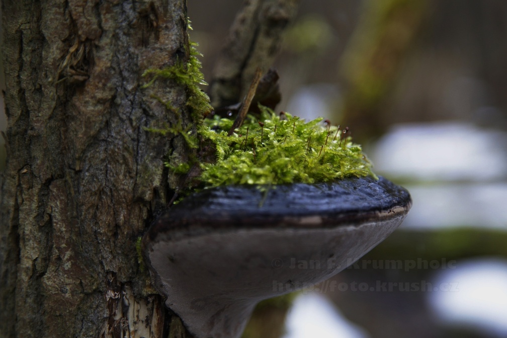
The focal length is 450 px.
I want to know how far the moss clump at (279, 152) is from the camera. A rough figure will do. 16 centimetres.
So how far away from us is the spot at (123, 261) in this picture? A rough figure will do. 16 centimetres.
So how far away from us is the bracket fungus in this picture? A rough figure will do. 13 centimetres.
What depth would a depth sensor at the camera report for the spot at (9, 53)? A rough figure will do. 16 centimetres.
